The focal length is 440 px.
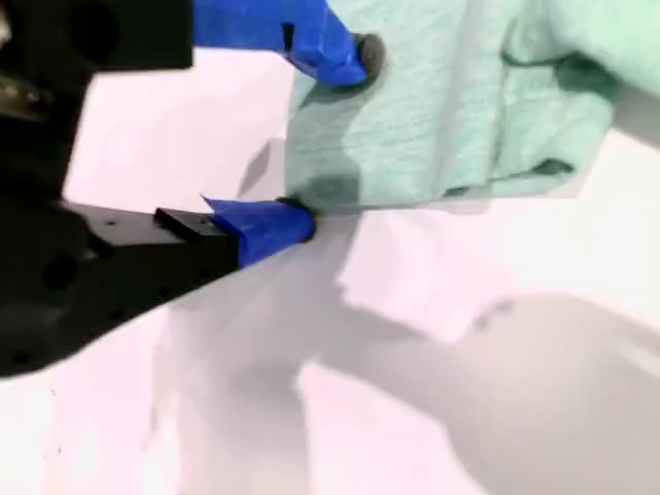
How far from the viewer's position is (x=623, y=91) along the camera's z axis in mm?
82

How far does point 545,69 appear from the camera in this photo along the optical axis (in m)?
0.089

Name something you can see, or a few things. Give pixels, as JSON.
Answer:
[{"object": "t-shirt", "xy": [464, 93]}]
